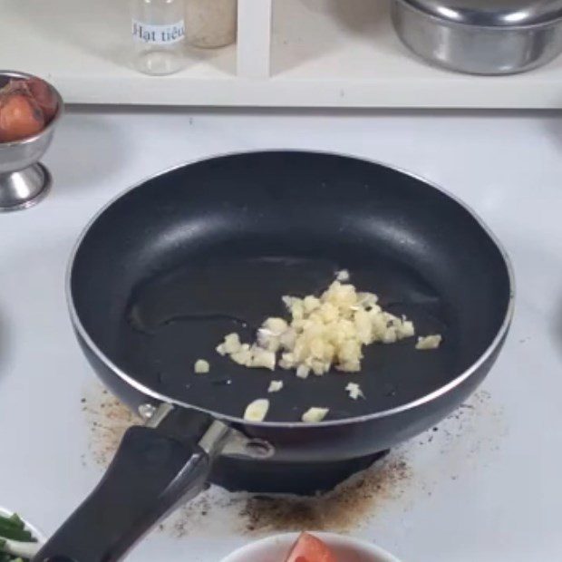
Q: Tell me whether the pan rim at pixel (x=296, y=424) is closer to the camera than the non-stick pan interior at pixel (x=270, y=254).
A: yes
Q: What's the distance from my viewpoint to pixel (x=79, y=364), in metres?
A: approximately 0.967 metres
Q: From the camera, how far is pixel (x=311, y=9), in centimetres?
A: approximately 119.3 centimetres
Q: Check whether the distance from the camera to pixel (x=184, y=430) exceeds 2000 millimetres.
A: no
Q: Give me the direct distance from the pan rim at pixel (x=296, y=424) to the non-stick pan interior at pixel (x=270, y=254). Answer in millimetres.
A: approximately 205 millimetres
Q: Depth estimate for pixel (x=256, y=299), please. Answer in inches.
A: approximately 38.6 inches
